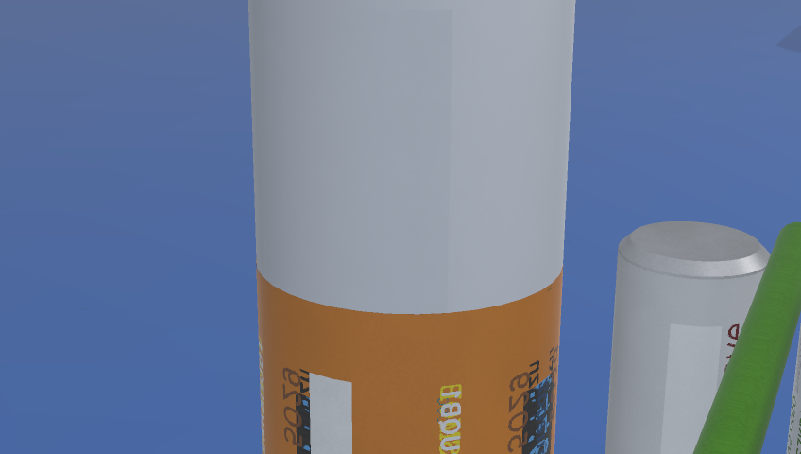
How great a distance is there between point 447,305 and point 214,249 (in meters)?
0.542

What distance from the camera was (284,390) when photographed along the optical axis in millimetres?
346

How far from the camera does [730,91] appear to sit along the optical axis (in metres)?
1.351

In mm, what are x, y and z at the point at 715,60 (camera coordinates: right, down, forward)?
(382, -202, 1527)

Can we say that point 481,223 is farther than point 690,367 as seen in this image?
No

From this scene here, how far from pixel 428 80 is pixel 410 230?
3.8 centimetres

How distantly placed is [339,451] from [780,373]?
0.130 metres

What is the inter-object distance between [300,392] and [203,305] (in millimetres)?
417

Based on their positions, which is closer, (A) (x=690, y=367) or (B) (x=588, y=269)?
(A) (x=690, y=367)

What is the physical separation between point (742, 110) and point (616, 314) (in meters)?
0.866

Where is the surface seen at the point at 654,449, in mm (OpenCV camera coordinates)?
(90, 79, 446)

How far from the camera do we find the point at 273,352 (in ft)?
1.140

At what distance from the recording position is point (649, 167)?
3.447 feet

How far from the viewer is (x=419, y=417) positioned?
330 mm

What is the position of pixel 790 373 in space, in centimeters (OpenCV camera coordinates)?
(20.5, 7.7, 66.1)

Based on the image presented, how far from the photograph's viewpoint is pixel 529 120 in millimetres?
318

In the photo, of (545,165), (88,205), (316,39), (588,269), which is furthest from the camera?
(88,205)

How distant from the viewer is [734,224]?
90.4cm

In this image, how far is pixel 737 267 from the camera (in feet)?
1.395

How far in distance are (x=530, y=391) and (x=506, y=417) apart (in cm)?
1.1

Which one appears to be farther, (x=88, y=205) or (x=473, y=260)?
(x=88, y=205)

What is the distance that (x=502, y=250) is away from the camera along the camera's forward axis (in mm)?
323

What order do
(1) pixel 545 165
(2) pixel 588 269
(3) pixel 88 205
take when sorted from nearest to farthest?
(1) pixel 545 165, (2) pixel 588 269, (3) pixel 88 205
